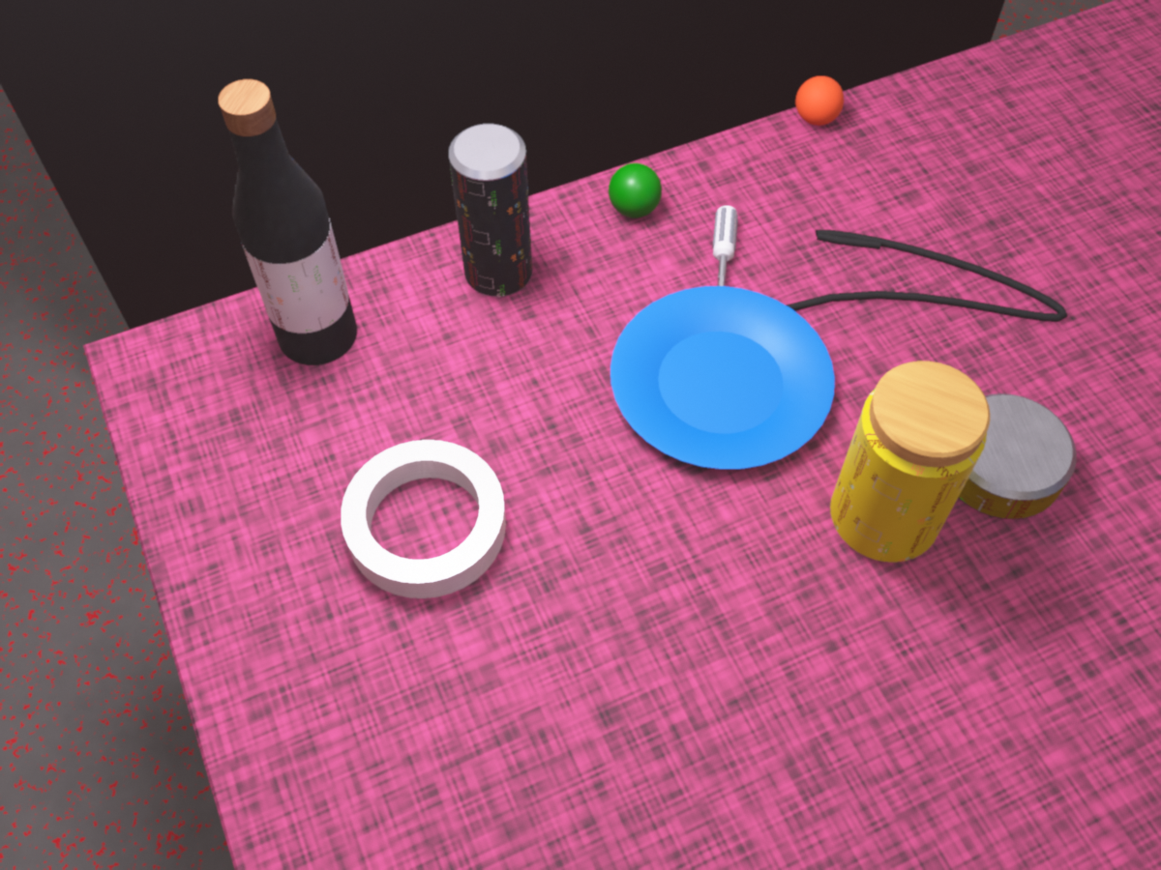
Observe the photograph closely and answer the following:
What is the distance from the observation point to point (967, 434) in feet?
2.280

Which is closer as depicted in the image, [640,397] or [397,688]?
[397,688]

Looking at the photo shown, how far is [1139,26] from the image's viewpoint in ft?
3.574

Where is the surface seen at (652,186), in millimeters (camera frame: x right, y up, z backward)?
(56, 194, -938)

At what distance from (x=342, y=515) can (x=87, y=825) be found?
0.744 m

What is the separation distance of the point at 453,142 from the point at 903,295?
0.358m

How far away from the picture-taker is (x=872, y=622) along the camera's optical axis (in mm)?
780

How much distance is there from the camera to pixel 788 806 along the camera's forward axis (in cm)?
71.7

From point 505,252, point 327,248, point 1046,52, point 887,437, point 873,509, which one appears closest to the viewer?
point 887,437

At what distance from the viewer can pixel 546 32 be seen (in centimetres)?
131.6

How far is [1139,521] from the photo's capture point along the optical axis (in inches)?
32.24

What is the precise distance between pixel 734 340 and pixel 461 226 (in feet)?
0.717

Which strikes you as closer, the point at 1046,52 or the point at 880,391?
the point at 880,391

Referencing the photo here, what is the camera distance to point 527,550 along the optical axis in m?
0.809

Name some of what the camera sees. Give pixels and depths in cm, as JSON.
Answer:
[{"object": "ball", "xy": [819, 101], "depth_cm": 99.2}, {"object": "can", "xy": [1020, 460], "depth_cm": 80.4}]

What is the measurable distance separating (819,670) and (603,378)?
10.37 inches

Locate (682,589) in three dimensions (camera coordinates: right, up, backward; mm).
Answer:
(67, -102, -793)

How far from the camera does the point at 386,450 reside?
0.823 metres
